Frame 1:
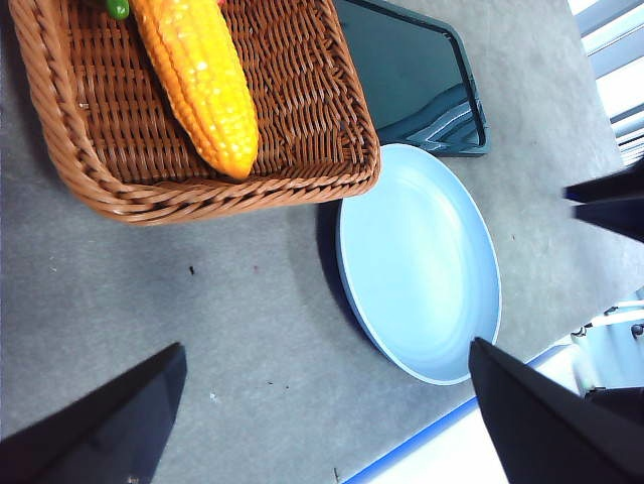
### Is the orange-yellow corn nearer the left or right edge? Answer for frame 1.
left

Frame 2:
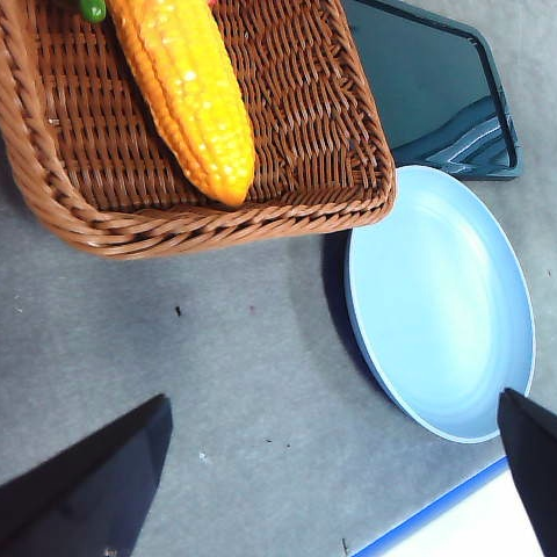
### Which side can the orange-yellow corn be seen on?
left

